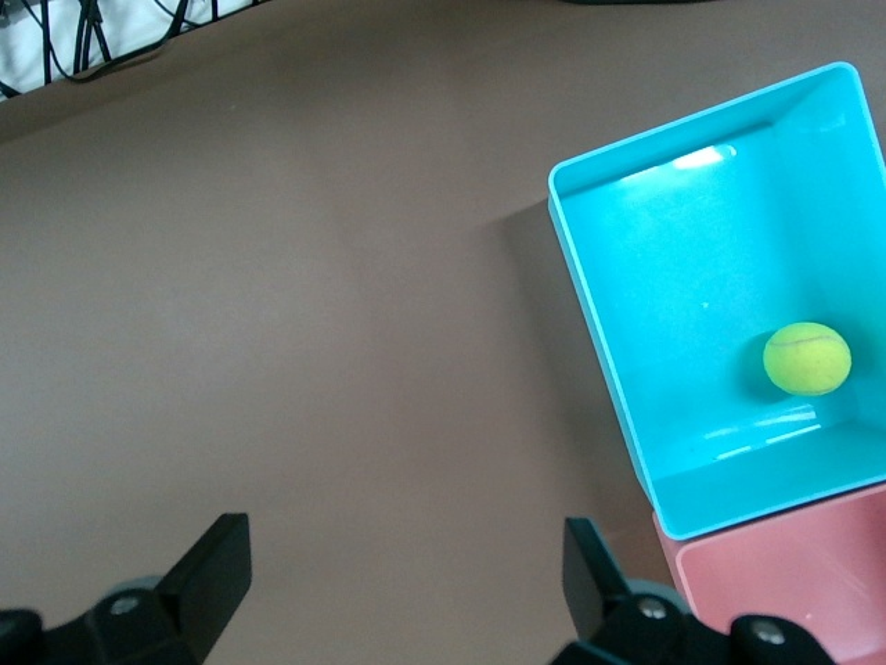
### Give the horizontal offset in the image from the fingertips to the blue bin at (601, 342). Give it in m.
It's 0.137 m to the right.

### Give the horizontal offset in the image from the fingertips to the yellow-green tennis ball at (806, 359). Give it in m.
It's 0.322 m to the right.

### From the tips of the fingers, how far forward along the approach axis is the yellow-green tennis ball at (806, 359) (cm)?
Close to 29.1 cm.

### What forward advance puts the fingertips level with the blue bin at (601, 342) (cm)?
Close to 26.6 cm.

